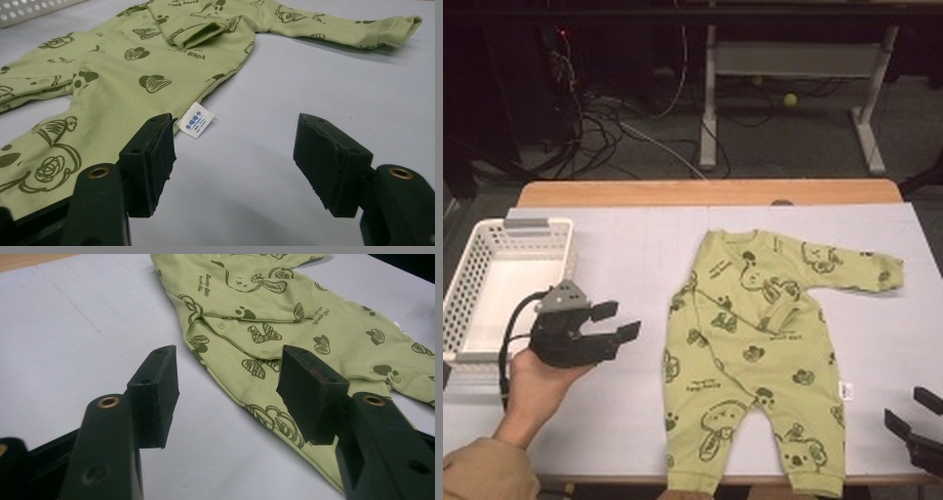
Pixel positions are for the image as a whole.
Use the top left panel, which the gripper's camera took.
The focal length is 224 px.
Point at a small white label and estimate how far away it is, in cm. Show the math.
Pixel: (196, 120)
Endpoints: (185, 133), (204, 108)
Size in pixels = √((204 − 185)² + (133 − 108)²) = 31 px
Actual size ≈ 2.5 cm
Depth = focal length × actual size ÷ size in pixels = 224 × 2.5 ÷ 31 = 18.1 cm
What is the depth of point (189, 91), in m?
0.188
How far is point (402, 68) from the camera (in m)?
0.215
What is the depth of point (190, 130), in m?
0.170
